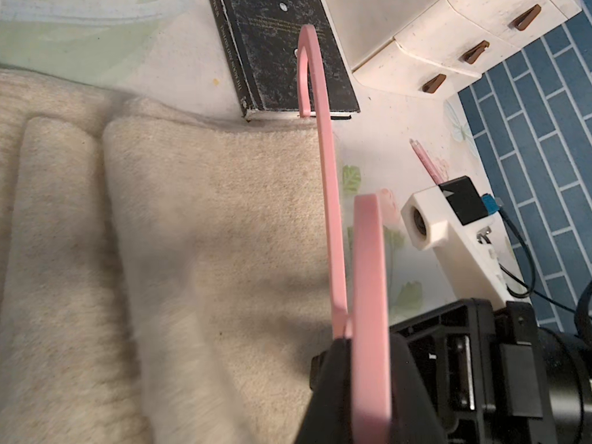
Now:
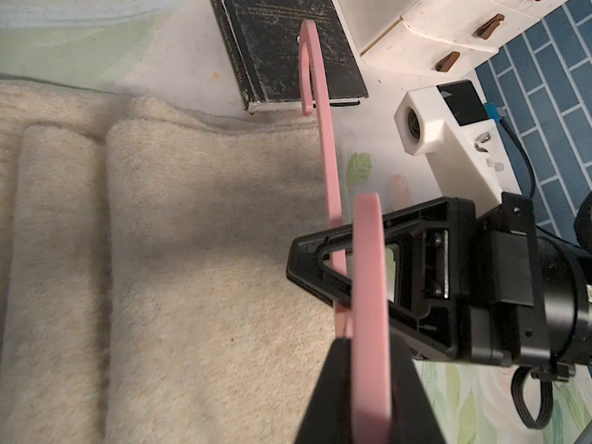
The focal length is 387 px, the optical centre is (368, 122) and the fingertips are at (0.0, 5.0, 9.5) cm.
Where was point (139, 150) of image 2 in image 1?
[138, 143]
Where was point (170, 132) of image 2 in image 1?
[166, 128]
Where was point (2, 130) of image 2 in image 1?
[5, 120]
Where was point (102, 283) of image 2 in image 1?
[102, 276]
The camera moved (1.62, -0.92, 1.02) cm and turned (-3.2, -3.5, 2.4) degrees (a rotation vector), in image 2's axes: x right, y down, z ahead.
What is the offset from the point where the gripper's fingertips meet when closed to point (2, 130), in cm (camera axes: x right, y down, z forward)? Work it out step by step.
Same point in image 1: (5, 120)
Lens distortion: small
Corrected for the turn = (5, 120) rotated by (3.2, 3.5, -2.4) degrees = (47, 113)
Parallax in x = 47 - 2 = 45 px
Pixels from centre = 47 - 368 = -321 px
Depth = (focal length * move right - pixels from centre * move ahead) / parallax = (387 * 1.62 - (-321) * 1.02) / 45 = (626.94 - (-327.42)) / 45 = 954.36 / 45 = 21.2 cm
Right of the camera = (x - centre x) * depth / focal length = (2 - 368) * 21.2 / 387 = -20.0 cm
Down from the camera = (y - centre y) * depth / focal length = (130 - 122) * 21.2 / 387 = 0.4 cm
Offset = (right, down, depth) - fingertips = (-20.0, 0.4, 21.2) - (0.0, 5.0, 9.5) = (-20.0, -4.6, 11.7) cm
If I closed now, would that point be between the fingertips? no
